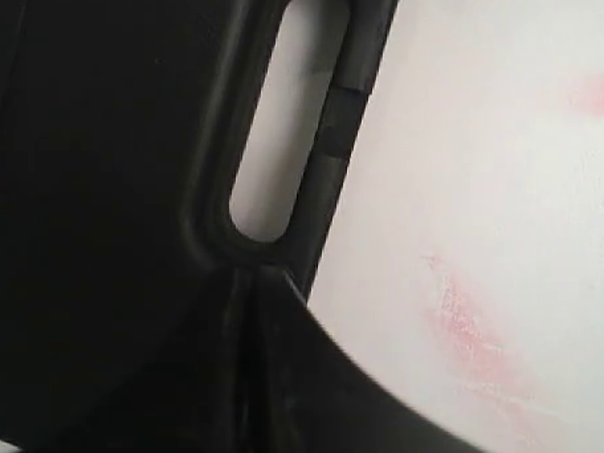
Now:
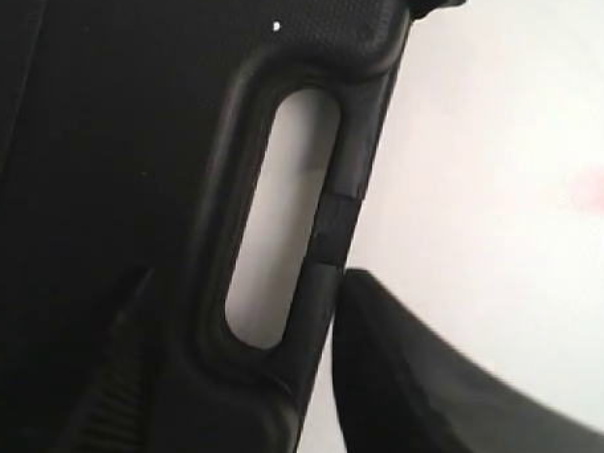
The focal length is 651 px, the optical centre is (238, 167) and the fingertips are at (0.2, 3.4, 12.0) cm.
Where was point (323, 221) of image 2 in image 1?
[330, 114]
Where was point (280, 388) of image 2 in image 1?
[284, 271]
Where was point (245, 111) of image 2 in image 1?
[257, 1]
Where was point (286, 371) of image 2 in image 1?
[291, 256]
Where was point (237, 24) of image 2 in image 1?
out of view
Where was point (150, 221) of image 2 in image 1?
[161, 108]
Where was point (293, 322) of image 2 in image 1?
[299, 210]
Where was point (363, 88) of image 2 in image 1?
out of view
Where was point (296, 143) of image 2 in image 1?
[301, 45]
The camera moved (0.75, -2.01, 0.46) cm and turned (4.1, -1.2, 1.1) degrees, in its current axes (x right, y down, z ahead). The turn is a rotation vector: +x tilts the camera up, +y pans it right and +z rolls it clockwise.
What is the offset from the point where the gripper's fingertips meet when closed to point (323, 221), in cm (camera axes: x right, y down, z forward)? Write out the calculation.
In image 1: (330, 114)
Lens distortion: small
Without the rotation = (330, 114) rotated by (-4.1, 1.2, -1.1) degrees = (343, 159)
Disparity in y = 159 - 221 = -62 px
Pixels from centre = 159 - 167 = -8 px
Depth = (focal length * move down - pixels from centre * move ahead) / disparity = (651 * (-2.01) - (-8) * 0.46) / (-62) = (-1308.51 - (-3.68)) / (-62) = -1304.83 / (-62) = 21.0 cm
Right of the camera = (x - centre x) * depth / focal length = (323 - 238) * 21.0 / 651 = 2.7 cm
Down from the camera = (y - centre y) * depth / focal length = (221 - 167) * 21.0 / 651 = 1.7 cm
Offset = (right, down, depth) - fingertips = (2.7, 1.7, 21.0) - (0.2, 3.4, 12.0) = (2.5, -1.7, 9.0) cm
Would closing now pinch that exact spot? no
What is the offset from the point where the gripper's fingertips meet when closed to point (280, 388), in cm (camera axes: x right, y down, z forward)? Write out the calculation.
In image 1: (284, 271)
Lens distortion: small
Without the rotation = (284, 271) rotated by (-4.1, 1.2, -1.1) degrees = (301, 319)
Disparity in y = 319 - 388 = -69 px
Pixels from centre = 319 - 167 = 152 px
Depth = (focal length * move down - pixels from centre * move ahead) / disparity = (651 * (-2.01) - 152 * 0.46) / (-69) = (-1308.51 - 69.92) / (-69) = -1378.43 / (-69) = 20.0 cm
Right of the camera = (x - centre x) * depth / focal length = (280 - 238) * 20.0 / 651 = 1.3 cm
Down from the camera = (y - centre y) * depth / focal length = (388 - 167) * 20.0 / 651 = 6.8 cm
Offset = (right, down, depth) - fingertips = (1.3, 6.8, 20.0) - (0.2, 3.4, 12.0) = (1.1, 3.4, 8.0) cm
Would closing now pinch that exact spot? no
